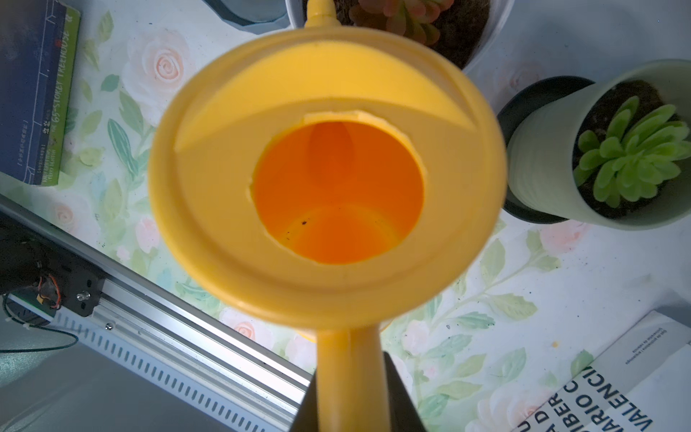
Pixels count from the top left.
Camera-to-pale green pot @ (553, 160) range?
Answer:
17.7 centimetres
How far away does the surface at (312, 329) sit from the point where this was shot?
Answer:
5.0 centimetres
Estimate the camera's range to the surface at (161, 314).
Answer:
33.4 centimetres
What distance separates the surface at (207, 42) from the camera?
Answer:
26.5 centimetres
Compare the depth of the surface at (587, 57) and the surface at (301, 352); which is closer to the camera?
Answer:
the surface at (587, 57)
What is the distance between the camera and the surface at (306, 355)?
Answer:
32.4 centimetres
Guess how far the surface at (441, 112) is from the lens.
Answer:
6.4 centimetres
